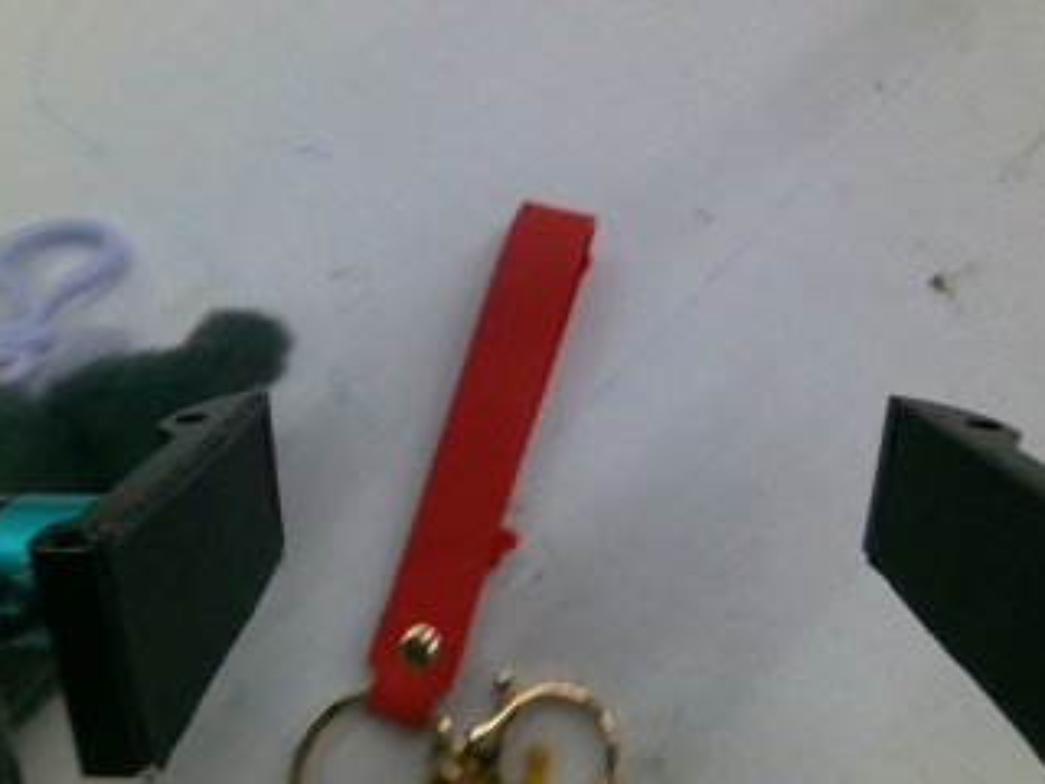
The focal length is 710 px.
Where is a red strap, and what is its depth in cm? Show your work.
Location: (462, 540)
Edges: (401, 721), (568, 212)
Apparent size = √((568 - 401)² + (721 - 212)²) = 536 px
True size ≈ 10.6 cm
Depth = focal length × true size / apparent size = 710 × 10.6 / 536 = 14.0 cm
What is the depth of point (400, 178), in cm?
17.1
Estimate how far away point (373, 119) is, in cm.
17.6
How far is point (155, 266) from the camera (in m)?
0.16
